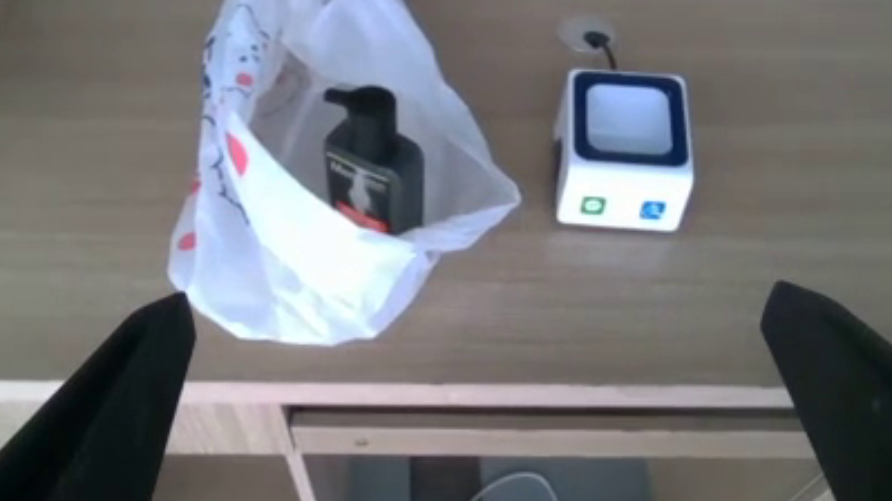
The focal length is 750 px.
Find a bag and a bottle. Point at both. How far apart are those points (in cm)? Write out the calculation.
Bag: pixel (296, 276), depth ≈ 47.6 cm
Bottle: pixel (374, 155), depth ≈ 48.5 cm
Offset in the image plane ≈ 9.3 cm
Depth offset = 48.5 - 47.6 = 0.9 cm
Distance = √(offset in the image plane² + depth offset²) = √(9.3² + 0.9²) = 9.3 cm
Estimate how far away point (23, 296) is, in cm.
55.1
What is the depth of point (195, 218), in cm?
51.5
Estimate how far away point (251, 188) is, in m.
0.464
